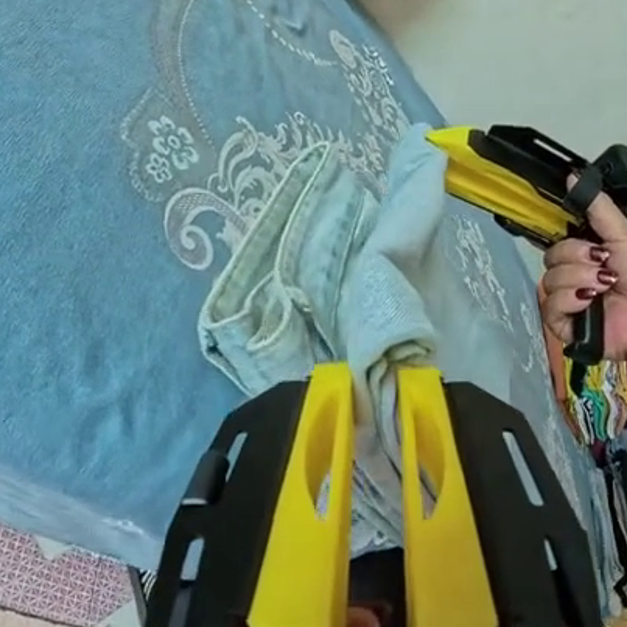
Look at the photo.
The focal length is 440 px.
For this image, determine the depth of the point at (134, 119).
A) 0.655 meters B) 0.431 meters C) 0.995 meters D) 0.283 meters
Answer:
D)
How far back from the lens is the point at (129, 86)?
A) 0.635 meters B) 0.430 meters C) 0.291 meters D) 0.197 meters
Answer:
C)
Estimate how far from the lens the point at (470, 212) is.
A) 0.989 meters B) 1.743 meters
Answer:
A)
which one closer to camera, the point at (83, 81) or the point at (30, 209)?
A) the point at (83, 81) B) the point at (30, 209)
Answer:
B)
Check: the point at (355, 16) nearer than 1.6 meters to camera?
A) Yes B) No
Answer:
A)
